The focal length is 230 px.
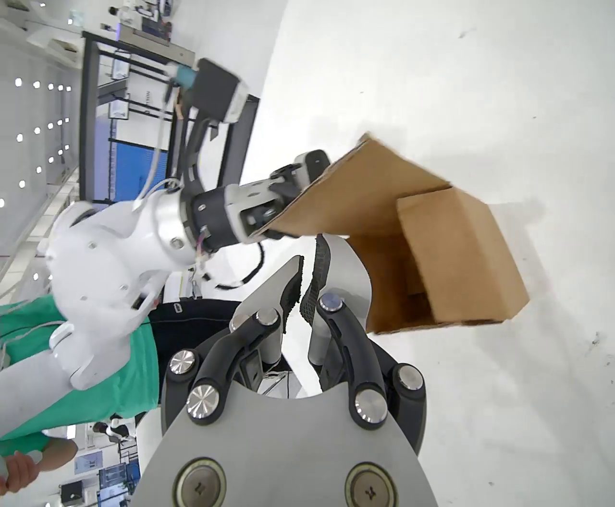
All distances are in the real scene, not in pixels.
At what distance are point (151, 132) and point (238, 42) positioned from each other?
182.7cm

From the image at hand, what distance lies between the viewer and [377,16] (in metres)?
0.257

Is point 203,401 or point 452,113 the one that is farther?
point 452,113

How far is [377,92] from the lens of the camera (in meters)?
0.263

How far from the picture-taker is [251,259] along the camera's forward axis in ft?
1.627

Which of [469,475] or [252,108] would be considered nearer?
[469,475]

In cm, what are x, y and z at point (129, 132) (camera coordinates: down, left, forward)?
(-154.3, 222.1, 296.5)

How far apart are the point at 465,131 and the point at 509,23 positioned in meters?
0.092

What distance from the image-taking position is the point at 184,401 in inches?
2.46

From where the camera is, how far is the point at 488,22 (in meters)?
0.171

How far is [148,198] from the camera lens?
0.205m

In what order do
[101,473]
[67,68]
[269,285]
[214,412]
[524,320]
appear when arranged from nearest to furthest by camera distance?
[214,412]
[269,285]
[524,320]
[101,473]
[67,68]

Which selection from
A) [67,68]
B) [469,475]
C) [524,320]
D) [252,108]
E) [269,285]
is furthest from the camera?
[67,68]

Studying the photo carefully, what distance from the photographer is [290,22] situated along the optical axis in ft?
1.305

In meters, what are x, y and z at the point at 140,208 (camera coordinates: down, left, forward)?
(-0.036, 0.142, 0.206)

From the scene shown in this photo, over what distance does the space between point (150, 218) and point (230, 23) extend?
10.314 ft

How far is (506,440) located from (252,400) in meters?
0.232

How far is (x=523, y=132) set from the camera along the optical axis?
16.0 cm

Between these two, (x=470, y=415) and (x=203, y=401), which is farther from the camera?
(x=470, y=415)

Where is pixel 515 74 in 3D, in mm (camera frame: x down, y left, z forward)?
(-138, -172, 161)

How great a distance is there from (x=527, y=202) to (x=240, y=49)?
107.28 inches

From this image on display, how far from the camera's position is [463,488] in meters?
0.183

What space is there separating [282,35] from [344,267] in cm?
53.1
